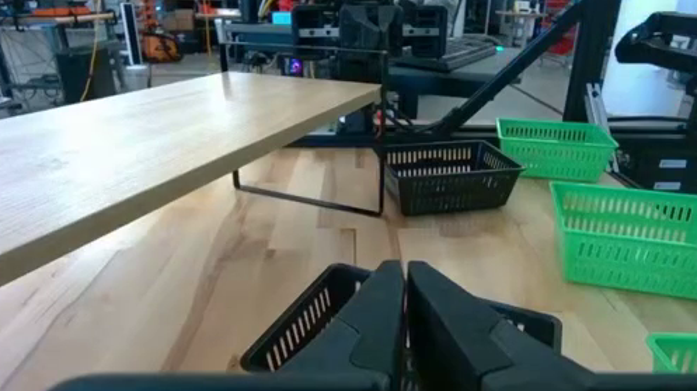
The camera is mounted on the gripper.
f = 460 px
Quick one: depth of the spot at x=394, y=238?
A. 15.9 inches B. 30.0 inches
A.

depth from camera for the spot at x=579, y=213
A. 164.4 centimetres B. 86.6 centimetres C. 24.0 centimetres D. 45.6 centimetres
D.

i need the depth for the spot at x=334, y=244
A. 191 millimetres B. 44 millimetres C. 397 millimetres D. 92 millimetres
C.

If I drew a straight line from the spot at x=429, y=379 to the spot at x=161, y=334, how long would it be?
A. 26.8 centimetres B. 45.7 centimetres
A.

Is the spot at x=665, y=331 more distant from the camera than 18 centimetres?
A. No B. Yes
B.

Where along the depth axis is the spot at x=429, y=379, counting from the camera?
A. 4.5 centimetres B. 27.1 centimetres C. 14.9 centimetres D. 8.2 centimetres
D.

